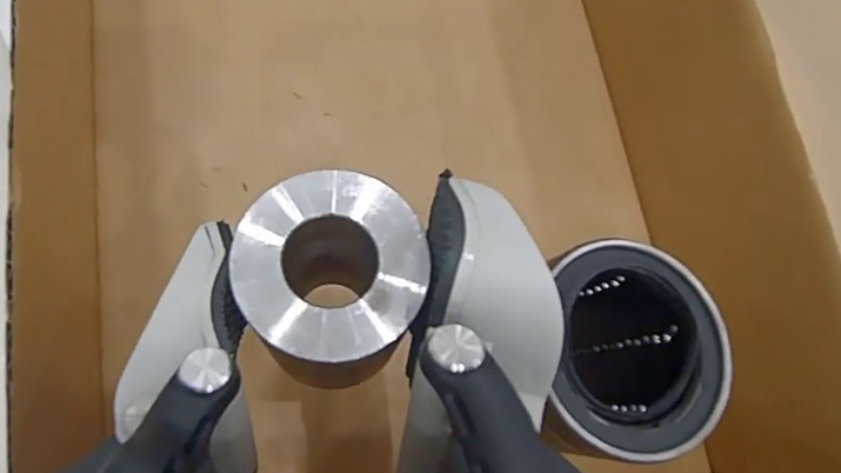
Between the black-rimmed linear bearing at 636,347 and the silver metal bushing at 385,272, the one that lies farther from the camera is the black-rimmed linear bearing.
Measured across, the silver metal bushing at 385,272 comes to 0.038 m.
Straight-line distance, the black-rimmed linear bearing at 636,347 to the silver metal bushing at 385,272: 0.078 m.
